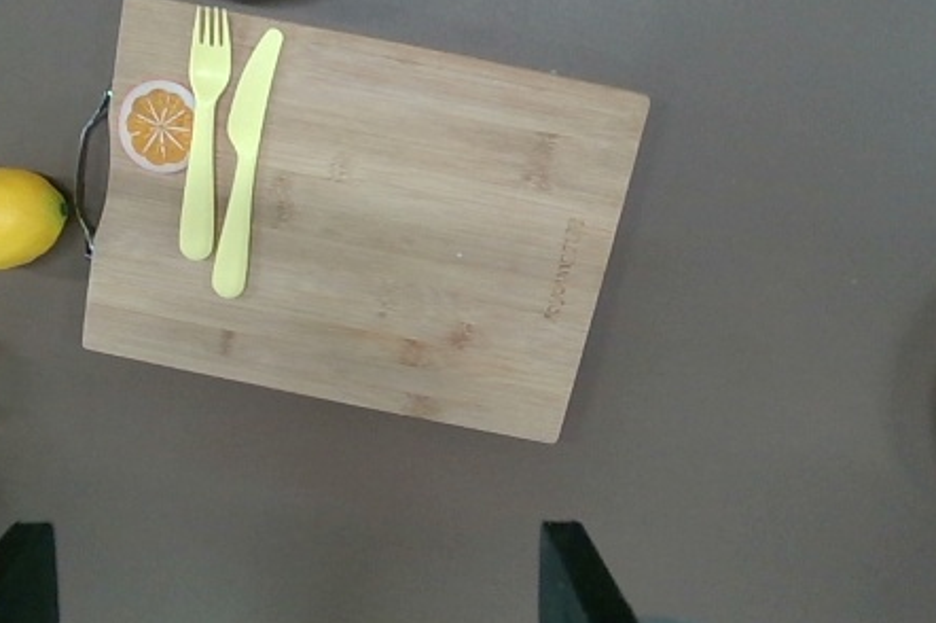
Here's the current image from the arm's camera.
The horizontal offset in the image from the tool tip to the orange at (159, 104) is 110mm to the left.
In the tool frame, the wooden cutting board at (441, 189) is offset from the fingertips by 66mm to the right, 56mm up and 360mm forward.
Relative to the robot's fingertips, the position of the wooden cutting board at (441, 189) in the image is higher.
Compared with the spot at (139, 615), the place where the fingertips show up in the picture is higher.
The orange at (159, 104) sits 511mm from the camera.
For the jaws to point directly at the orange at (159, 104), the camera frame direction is up.
